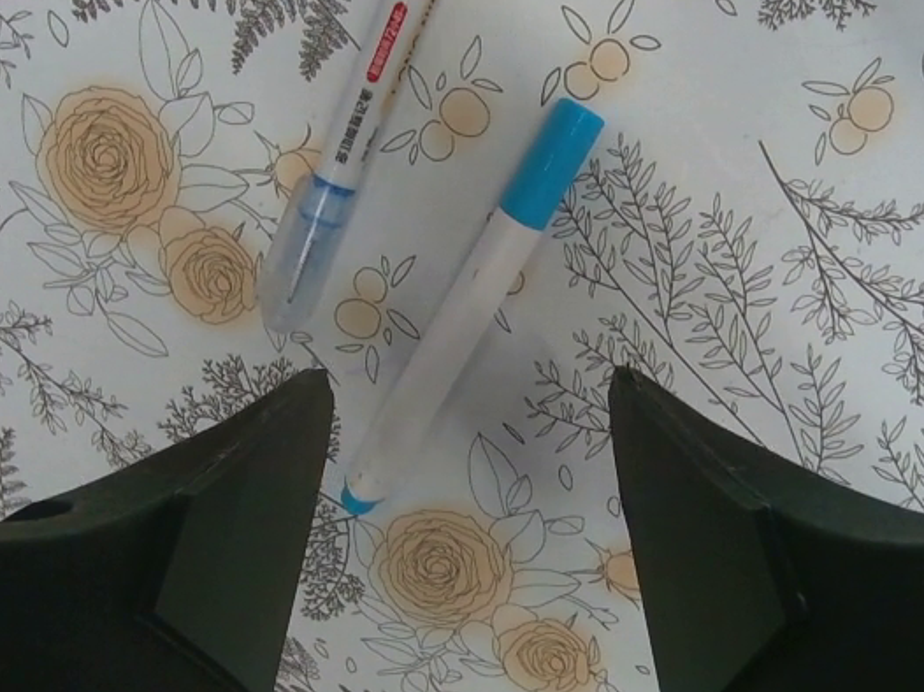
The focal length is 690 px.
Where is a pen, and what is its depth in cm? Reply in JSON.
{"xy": [390, 448], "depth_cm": 18.6}
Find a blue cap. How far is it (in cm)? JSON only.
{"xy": [541, 180], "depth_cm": 16.3}
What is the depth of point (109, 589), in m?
0.062
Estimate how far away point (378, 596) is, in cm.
20.5
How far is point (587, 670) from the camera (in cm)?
20.2
